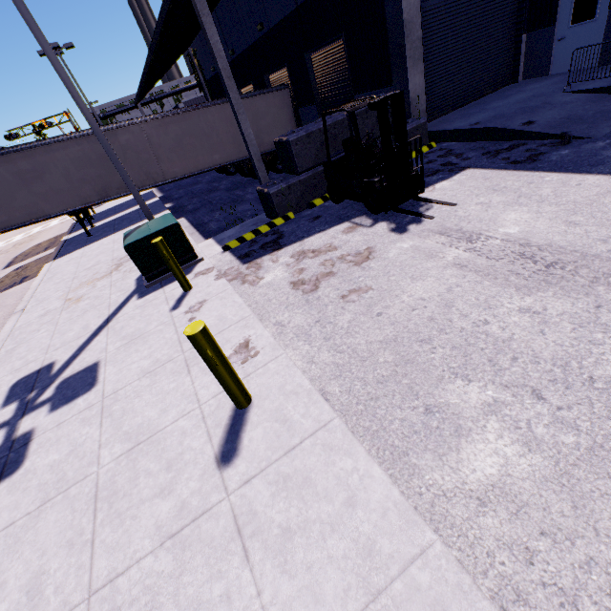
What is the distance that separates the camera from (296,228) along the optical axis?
7902 millimetres

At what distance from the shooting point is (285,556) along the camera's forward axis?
7.54 feet

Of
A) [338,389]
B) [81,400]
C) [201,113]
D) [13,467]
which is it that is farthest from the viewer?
[201,113]

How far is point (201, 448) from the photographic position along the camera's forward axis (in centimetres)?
328

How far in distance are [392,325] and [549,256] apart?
95.8 inches

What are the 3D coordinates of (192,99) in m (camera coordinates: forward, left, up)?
(58.88, 21.80, 39.65)

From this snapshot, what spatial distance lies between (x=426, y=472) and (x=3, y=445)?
554cm

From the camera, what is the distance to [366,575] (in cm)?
208

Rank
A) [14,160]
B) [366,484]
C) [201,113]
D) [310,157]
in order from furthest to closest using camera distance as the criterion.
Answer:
[201,113], [14,160], [310,157], [366,484]

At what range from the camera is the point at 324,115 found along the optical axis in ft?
23.4

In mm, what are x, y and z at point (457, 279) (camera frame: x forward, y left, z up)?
(4457, -2222, 383)

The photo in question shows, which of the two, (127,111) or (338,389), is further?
(127,111)

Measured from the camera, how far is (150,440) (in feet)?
11.7

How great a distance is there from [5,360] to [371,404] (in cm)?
772

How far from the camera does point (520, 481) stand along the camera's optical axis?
2.36 m

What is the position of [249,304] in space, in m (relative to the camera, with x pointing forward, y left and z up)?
(5.62, 1.03, 0.03)

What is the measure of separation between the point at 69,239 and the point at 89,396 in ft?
48.6

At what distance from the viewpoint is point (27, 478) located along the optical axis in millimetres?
3658

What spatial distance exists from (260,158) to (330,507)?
8.79m

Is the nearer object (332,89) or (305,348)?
(305,348)

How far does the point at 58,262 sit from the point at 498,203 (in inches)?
588

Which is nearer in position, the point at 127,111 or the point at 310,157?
the point at 310,157

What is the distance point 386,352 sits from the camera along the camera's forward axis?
12.3 feet
